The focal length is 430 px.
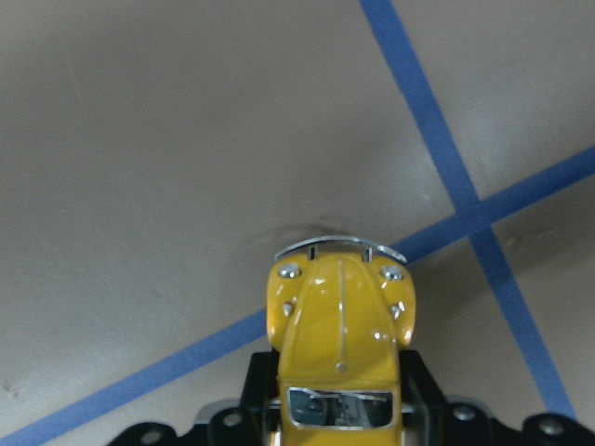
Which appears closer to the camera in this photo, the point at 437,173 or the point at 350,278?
the point at 350,278

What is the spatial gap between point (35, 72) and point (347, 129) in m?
0.122

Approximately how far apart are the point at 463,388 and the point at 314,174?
0.113 metres

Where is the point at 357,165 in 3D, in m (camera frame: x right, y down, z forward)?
(0.022, -0.022, 0.171)

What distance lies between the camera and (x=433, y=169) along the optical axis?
0.171m

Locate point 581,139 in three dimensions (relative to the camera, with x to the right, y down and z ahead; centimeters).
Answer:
(11.1, -3.3, 17.0)

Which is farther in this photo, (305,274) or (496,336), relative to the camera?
(496,336)

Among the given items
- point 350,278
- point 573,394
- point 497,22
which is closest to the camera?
point 350,278

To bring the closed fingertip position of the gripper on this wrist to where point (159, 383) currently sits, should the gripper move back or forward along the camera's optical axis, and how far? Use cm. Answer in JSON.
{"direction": "forward", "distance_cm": 2.4}

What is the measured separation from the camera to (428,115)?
0.168 metres

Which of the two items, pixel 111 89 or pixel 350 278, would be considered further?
pixel 111 89

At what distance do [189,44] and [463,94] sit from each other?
10.7 cm

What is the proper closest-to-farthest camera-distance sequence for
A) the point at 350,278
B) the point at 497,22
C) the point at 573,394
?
the point at 350,278
the point at 497,22
the point at 573,394

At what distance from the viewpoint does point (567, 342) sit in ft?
0.598

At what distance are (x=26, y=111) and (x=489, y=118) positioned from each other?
0.593 ft

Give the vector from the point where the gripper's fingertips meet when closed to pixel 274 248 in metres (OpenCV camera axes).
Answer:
(-0.023, -0.048, 0.015)

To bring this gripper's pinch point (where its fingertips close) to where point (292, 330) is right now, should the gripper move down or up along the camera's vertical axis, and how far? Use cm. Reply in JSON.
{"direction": "up", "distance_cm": 2.5}

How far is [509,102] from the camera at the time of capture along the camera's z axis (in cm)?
16.8

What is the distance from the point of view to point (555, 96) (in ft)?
0.549

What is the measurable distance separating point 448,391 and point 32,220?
0.616 feet

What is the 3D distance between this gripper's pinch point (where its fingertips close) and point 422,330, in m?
0.046

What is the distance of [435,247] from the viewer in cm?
17.6

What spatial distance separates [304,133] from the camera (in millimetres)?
169

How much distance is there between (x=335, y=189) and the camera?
0.565 ft

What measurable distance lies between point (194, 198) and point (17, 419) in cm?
12.7

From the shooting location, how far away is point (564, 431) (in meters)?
0.100

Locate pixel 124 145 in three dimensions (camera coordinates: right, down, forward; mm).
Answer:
(-70, -30, 169)
